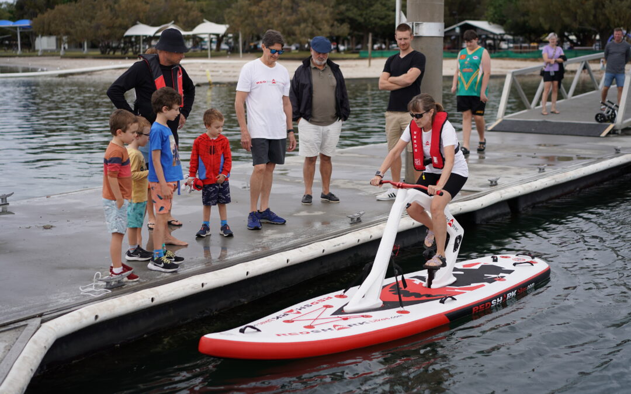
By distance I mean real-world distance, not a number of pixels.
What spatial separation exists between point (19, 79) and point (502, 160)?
46997 millimetres

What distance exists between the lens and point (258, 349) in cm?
560

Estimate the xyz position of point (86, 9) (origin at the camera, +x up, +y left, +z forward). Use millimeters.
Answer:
(20264, 24777, 78125)

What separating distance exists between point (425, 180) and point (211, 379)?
282 cm

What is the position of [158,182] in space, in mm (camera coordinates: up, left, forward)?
(128, 1437, 6598)

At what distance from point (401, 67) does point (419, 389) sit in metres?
5.01

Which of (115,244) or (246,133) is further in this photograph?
(246,133)

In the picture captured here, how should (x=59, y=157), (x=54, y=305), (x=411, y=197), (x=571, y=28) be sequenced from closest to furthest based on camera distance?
1. (x=54, y=305)
2. (x=411, y=197)
3. (x=59, y=157)
4. (x=571, y=28)

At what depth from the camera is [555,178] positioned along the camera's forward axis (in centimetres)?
1080

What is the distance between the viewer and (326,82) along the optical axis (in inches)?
344

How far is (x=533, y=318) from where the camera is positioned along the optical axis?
21.9 ft

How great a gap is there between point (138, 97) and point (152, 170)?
45.0 inches

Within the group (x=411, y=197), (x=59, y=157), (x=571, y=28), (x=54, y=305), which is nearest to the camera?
(x=54, y=305)

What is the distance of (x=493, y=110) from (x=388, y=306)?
22643 millimetres

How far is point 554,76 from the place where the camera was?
16375 millimetres

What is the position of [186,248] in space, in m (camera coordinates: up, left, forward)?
(-0.50, 1.26, 7.08)

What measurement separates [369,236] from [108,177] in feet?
9.65

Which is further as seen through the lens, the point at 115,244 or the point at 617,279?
the point at 617,279

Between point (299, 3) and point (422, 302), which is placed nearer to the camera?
point (422, 302)

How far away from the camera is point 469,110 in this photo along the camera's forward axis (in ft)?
41.0

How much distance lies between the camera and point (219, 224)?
812 centimetres

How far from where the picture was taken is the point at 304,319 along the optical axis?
607cm

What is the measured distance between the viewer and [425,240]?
23.3 ft
